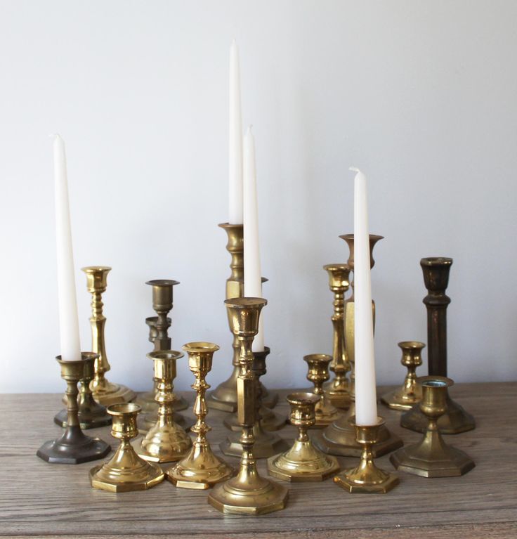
Calculate the distance from the short white candle at (363, 310) to the tarnished brass candlestick at (248, 474). Answer in a sentence. -> Taking depth into account, the short white candle at (363, 310) and the tarnished brass candlestick at (248, 474) are 0.6 ft apart.
What's the z-distance of the tarnished brass candlestick at (248, 474) from the camera? Answer in a sentence. -> The tarnished brass candlestick at (248, 474) lies at roughly 3.8 ft from the camera.
Between the spot at pixel (101, 231) and the spot at pixel (291, 11), how far is it? Answer in a sentence. -> The distance of the spot at pixel (291, 11) from the spot at pixel (101, 231) is about 1.2 ft.
